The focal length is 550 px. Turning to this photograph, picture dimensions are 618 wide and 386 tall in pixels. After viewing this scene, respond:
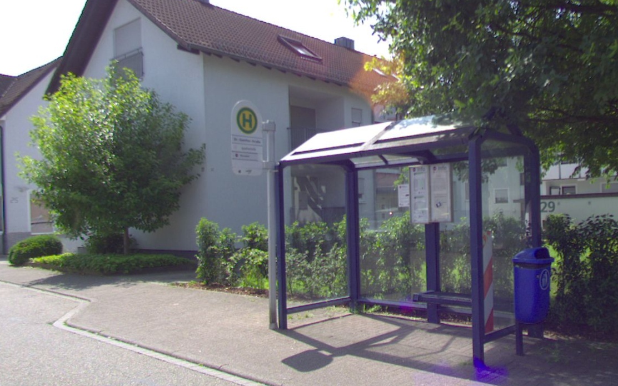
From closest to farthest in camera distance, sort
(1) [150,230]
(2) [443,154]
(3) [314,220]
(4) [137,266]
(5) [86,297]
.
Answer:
(2) [443,154], (5) [86,297], (4) [137,266], (1) [150,230], (3) [314,220]

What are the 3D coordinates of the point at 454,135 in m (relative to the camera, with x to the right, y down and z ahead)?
(1.43, -0.55, 5.33)

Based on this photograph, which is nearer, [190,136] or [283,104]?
[190,136]

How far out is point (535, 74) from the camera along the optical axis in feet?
16.7

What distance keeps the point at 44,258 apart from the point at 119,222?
510 cm

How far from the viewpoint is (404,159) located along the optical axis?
7403mm

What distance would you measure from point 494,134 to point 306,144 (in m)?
2.91

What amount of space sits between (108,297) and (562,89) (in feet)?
31.3

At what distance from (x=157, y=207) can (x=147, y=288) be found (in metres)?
4.64

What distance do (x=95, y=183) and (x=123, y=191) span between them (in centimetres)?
94

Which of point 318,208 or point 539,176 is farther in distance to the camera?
point 318,208

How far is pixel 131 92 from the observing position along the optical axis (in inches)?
677

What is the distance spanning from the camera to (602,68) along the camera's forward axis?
4.69 m

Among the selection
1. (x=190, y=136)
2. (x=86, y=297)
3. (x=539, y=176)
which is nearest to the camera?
(x=539, y=176)

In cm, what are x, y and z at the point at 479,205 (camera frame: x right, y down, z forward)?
(163, 12, 514)

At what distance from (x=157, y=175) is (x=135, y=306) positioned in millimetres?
6915

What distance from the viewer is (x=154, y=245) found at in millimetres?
19270

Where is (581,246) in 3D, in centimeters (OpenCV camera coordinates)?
(326, 62, 632)

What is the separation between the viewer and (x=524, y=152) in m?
6.08

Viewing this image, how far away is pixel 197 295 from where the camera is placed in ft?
35.8

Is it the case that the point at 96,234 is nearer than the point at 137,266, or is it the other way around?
the point at 137,266

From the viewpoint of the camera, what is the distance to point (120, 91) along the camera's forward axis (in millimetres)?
17544

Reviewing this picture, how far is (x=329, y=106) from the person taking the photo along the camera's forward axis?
22.4 meters
